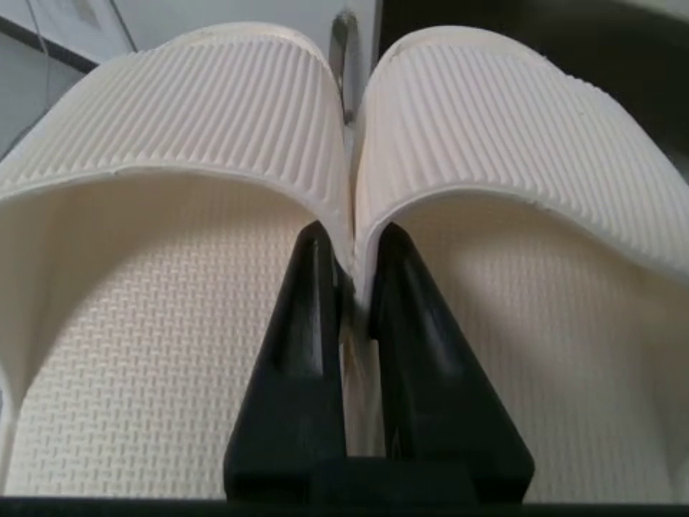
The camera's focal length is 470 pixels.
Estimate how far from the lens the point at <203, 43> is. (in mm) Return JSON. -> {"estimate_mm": 170}
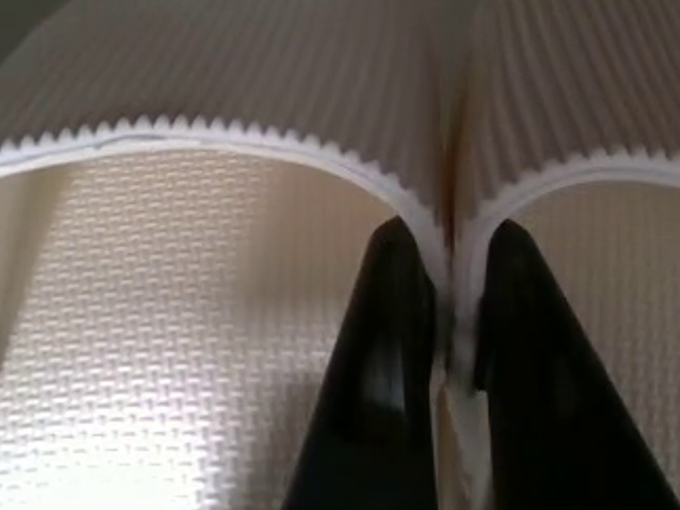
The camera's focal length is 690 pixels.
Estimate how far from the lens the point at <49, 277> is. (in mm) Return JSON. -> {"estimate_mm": 160}
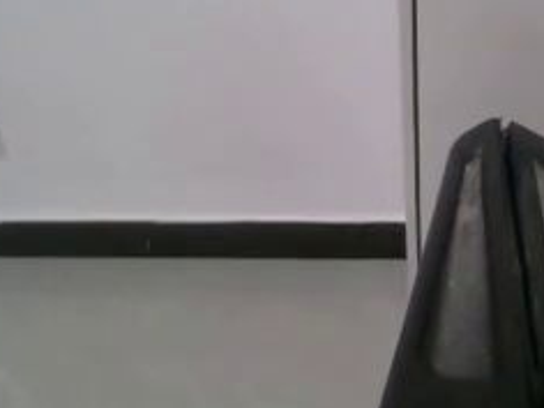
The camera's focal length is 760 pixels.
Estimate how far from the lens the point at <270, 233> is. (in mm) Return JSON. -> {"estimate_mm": 1217}
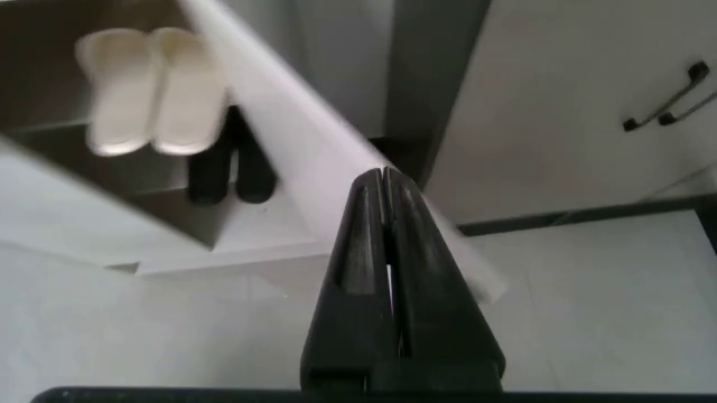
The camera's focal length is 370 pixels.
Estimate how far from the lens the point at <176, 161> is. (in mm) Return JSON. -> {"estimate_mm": 709}
